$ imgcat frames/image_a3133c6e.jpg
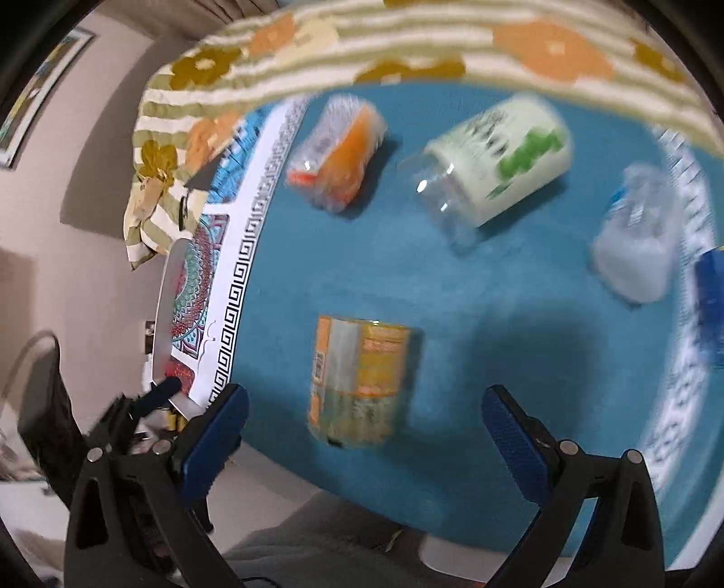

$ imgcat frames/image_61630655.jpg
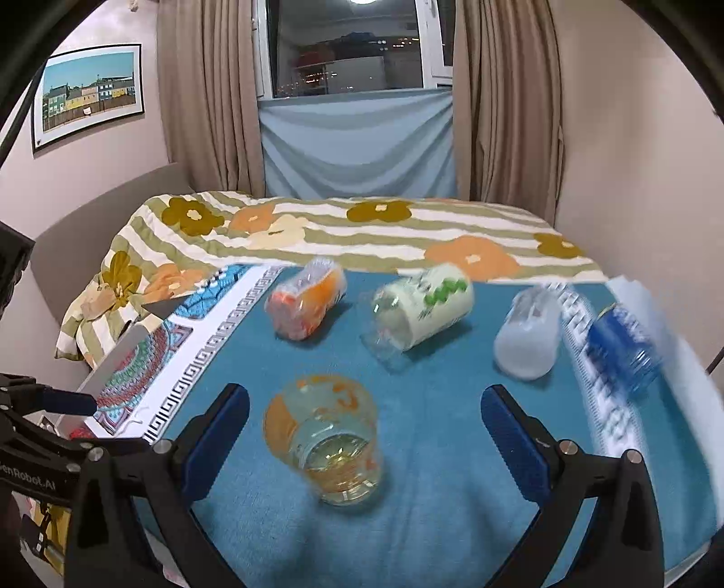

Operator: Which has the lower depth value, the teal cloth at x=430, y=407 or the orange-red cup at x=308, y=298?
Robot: the teal cloth
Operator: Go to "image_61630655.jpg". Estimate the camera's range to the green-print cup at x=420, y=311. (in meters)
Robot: 0.239 m
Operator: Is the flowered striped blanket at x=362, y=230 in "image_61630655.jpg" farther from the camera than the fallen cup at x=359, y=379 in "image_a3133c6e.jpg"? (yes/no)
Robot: yes
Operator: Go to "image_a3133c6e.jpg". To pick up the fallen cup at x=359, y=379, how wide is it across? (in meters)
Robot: 0.055 m
